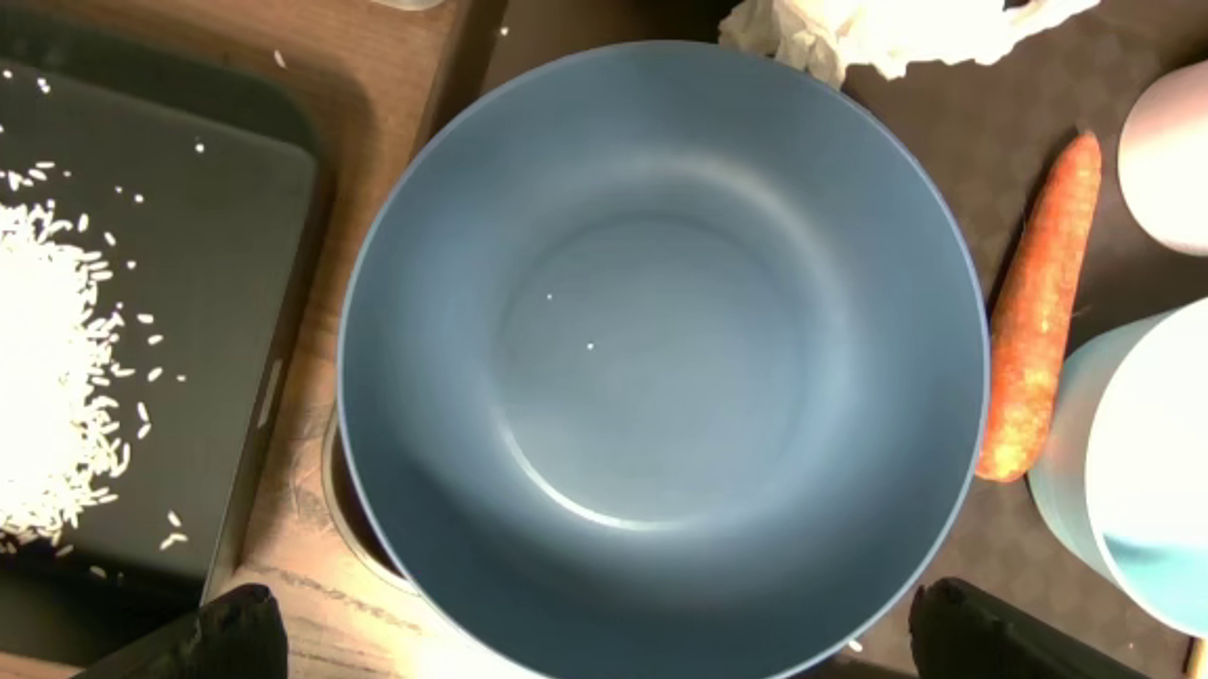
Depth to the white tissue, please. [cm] 23.5 cm.
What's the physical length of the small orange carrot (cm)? 12.9 cm.
